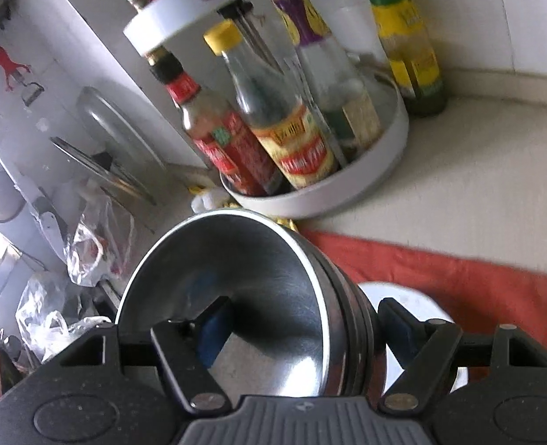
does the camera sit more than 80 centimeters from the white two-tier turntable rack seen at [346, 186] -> no
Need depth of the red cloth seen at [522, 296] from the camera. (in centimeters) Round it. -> Maybe 22 centimeters.
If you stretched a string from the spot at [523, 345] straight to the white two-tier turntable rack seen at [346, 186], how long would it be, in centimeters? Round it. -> My estimate is 32 centimeters.
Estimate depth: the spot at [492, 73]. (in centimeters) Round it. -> Its depth is about 35 centimeters.
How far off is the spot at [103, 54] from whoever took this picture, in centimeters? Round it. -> Maybe 43 centimeters.
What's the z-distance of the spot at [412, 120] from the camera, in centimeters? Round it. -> Around 44 centimeters.
